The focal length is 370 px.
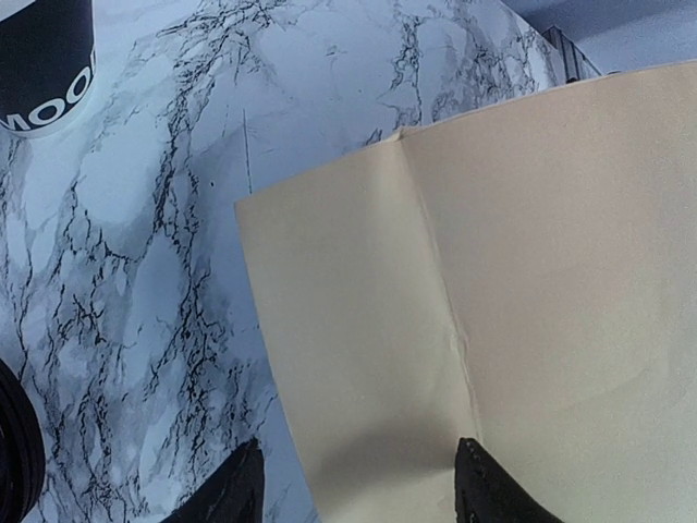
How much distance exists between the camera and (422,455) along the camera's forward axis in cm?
9.4

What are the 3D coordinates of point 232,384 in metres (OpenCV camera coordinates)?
(-0.059, 0.056, 0.165)

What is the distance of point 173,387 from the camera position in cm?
15.3

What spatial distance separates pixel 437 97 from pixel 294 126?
122 millimetres

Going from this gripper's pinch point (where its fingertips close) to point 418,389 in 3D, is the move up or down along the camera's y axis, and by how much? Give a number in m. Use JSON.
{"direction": "up", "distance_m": 0.021}

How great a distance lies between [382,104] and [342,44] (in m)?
0.055

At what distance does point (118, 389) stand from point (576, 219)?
19.2 cm

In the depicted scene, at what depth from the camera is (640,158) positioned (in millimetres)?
83

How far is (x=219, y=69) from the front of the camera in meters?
0.186

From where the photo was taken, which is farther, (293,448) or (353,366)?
(293,448)

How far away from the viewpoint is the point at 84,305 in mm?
140

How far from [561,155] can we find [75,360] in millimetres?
207

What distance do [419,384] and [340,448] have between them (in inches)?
1.19

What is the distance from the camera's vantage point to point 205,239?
0.560 ft

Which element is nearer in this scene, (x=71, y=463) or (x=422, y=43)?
(x=71, y=463)

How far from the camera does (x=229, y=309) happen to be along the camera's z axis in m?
0.170

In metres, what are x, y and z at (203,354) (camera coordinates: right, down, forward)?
(-0.072, 0.041, 0.161)

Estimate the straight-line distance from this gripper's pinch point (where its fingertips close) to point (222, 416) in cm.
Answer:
9.5

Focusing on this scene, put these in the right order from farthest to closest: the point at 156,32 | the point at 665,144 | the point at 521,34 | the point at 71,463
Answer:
the point at 521,34, the point at 156,32, the point at 71,463, the point at 665,144

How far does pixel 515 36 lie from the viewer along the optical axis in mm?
336

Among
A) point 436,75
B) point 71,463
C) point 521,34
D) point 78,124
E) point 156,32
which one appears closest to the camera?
point 71,463

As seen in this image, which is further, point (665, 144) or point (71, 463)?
point (71, 463)

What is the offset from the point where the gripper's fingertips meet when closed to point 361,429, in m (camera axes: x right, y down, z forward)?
(0.001, -0.008, 0.003)

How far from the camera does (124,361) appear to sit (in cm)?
14.5

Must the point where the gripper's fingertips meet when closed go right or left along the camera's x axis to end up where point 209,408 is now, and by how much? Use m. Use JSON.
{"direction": "left", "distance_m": 0.071}

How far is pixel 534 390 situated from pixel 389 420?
40mm

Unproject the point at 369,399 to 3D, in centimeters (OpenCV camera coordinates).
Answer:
(0.4, 3.5, 9.5)
